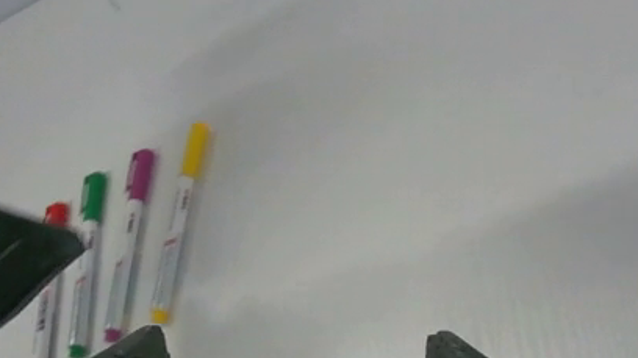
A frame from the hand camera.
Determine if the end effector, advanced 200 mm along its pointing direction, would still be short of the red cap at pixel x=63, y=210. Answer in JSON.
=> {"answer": true}
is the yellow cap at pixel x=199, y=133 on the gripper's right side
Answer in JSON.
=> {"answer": false}
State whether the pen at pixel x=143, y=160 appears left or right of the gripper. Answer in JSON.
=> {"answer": "left"}
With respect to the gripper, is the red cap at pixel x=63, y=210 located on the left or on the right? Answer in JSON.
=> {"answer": "left"}
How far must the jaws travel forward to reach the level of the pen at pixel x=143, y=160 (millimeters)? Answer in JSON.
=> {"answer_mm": 253}
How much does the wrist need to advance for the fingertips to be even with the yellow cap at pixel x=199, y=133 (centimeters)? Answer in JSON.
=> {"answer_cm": 25.6}
